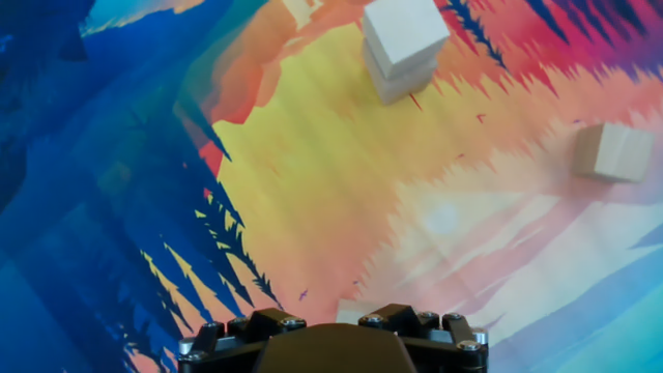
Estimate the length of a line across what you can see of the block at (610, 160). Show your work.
True span ≈ 3.2 cm
Edges: (607, 180), (618, 125)
Span in pixels = √((618 - 607)² + (180 - 125)²) = 56 px
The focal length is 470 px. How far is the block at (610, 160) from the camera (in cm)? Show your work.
Depth = focal length · true span / span in pixels = 470 · 3.2 / 56 = 26.9 cm
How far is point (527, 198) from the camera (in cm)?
30.2
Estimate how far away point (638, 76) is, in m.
0.30
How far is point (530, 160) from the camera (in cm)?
30.3
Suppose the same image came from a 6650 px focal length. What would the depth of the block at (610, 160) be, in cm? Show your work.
Depth = focal length · true span / span in pixels = 6650 · 3.2 / 56 = 380.0 cm
